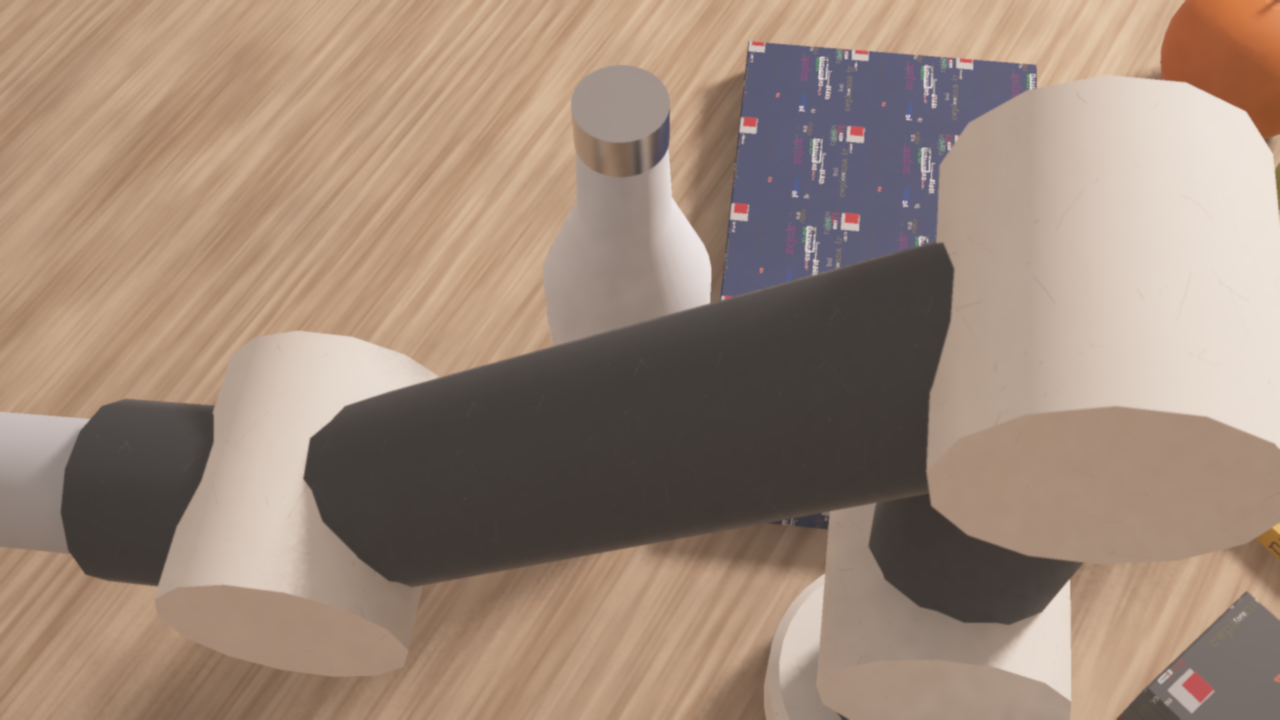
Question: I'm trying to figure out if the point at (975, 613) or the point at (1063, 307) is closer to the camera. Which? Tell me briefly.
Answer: Pretty sure it's the point at (1063, 307).

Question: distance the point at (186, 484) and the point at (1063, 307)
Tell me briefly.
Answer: My estimate is 10.5 inches.

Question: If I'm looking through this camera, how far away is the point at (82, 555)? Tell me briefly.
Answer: The camera is 17.9 inches from the point at (82, 555).

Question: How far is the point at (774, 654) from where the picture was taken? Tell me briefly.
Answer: About 22.2 inches.

